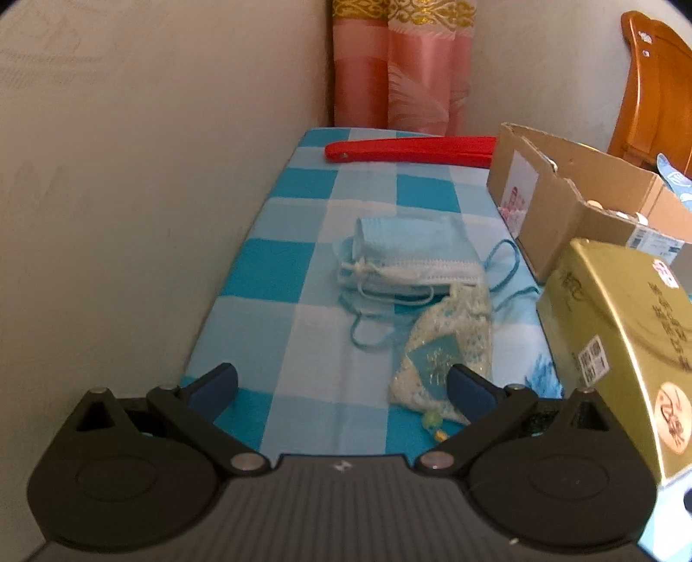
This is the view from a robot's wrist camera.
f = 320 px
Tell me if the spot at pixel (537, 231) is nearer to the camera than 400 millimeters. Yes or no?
yes
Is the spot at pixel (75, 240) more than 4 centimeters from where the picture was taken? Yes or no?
yes
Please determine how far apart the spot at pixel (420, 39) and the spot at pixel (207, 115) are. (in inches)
about 13.5 inches
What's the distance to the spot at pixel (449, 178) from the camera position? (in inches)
about 11.6 inches
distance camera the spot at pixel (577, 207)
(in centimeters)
about 14.5 centimeters
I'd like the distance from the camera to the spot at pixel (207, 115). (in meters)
about 0.151 meters
